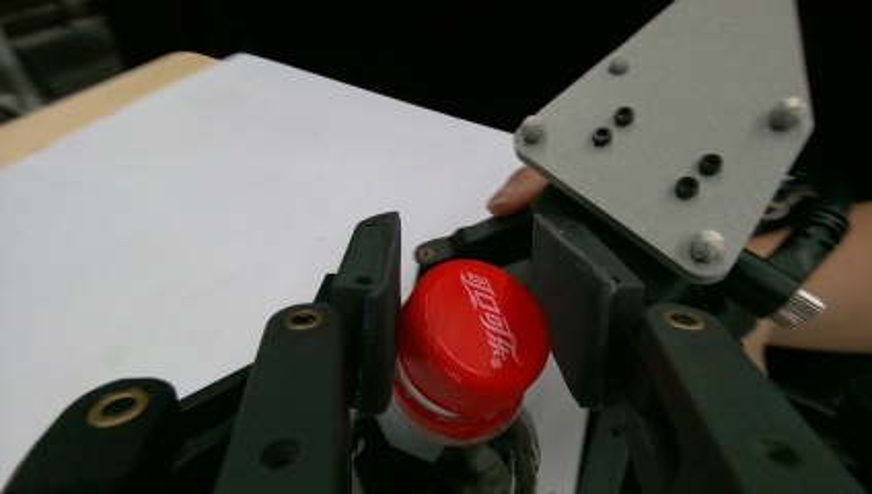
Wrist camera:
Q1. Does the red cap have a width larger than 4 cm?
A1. nope

